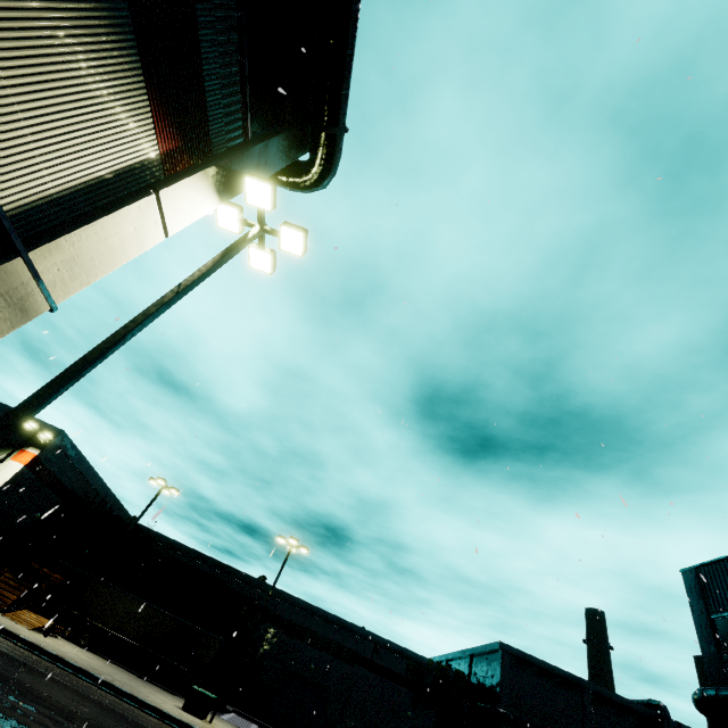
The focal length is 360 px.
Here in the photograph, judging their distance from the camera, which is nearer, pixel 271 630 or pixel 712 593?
pixel 712 593

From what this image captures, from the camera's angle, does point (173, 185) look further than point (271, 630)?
No

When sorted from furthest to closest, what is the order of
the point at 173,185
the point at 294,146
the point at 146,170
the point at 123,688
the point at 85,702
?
the point at 123,688
the point at 85,702
the point at 294,146
the point at 173,185
the point at 146,170

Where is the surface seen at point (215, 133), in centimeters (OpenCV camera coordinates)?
(-316, -490, 775)

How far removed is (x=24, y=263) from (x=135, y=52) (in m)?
3.60

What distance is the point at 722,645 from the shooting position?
18281 mm

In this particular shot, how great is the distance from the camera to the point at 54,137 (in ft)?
16.1

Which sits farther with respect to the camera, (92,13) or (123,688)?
(123,688)

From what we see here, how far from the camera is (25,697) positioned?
10.5 m

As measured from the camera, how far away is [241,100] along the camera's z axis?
8141 mm

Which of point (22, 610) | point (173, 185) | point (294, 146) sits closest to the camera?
point (173, 185)

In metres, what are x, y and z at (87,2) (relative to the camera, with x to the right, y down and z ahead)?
(-3.58, -4.67, 4.70)

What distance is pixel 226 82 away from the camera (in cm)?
752

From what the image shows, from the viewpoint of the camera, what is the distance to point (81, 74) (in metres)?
4.95

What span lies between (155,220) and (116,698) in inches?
833

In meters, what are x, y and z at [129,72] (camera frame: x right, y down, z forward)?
(-3.58, -4.44, 5.54)

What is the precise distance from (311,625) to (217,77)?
50999 mm

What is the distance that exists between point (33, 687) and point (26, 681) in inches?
20.4

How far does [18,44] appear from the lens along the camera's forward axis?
423 cm

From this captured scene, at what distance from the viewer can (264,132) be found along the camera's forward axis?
9453 mm

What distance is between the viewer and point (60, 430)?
30375mm

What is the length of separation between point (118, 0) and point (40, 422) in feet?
119

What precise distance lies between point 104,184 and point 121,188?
33 cm
